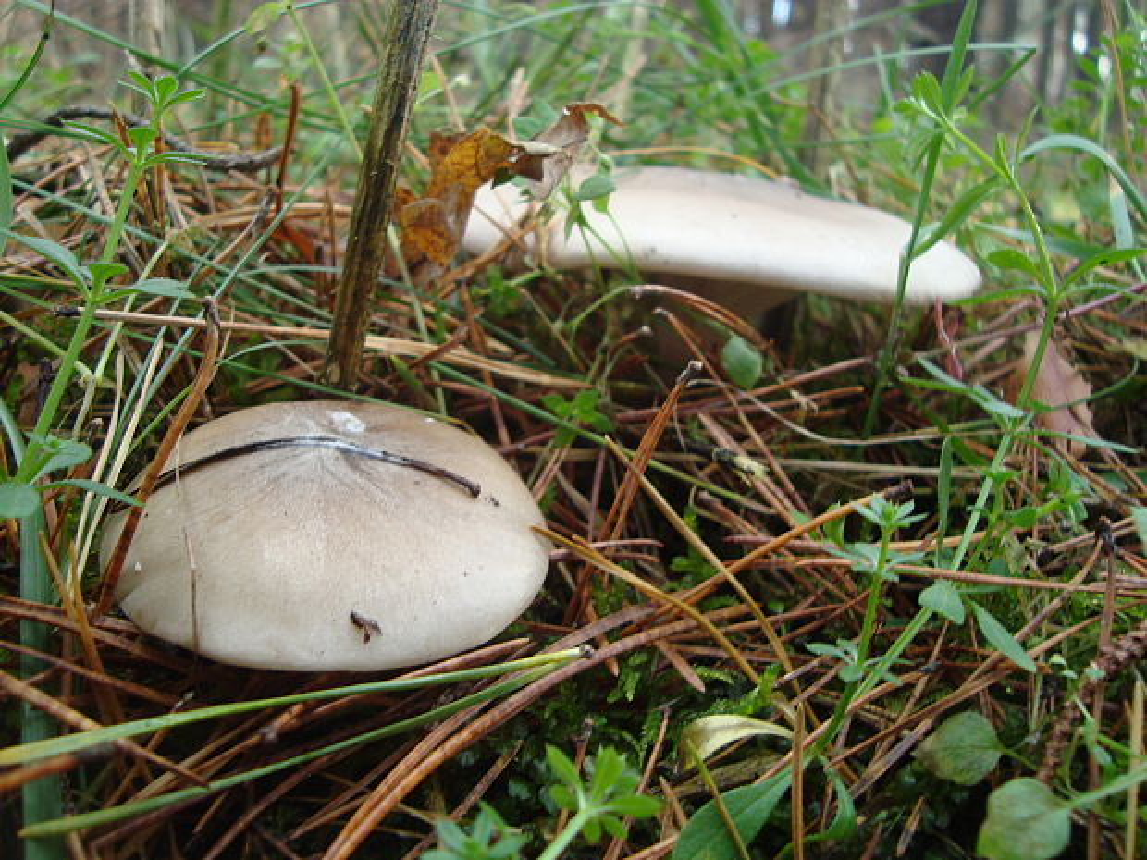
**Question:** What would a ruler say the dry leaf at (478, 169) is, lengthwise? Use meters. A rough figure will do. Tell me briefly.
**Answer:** Around 0.05 metres long.

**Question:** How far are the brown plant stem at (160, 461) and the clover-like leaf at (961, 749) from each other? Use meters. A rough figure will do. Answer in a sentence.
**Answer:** My estimate is 0.14 metres.

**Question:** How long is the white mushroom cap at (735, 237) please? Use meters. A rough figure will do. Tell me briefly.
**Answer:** Roughly 0.11 metres.

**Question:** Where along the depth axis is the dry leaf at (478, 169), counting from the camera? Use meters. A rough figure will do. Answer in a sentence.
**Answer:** I'd say 0.22 metres.

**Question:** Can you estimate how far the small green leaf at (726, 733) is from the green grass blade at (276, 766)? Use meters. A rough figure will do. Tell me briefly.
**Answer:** Looks like 0.07 metres.

